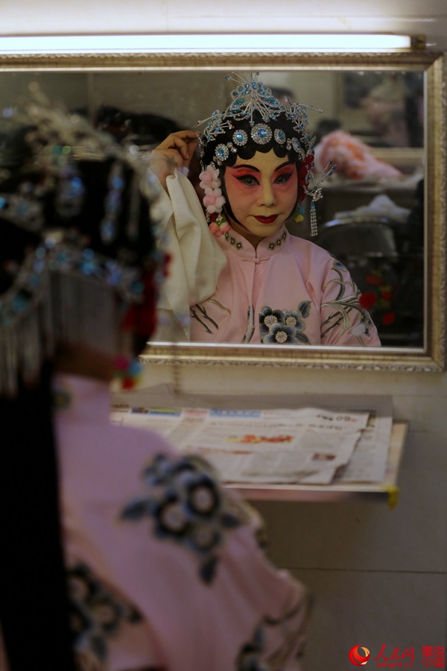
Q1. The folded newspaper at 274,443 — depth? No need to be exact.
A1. Around 2.1 m.

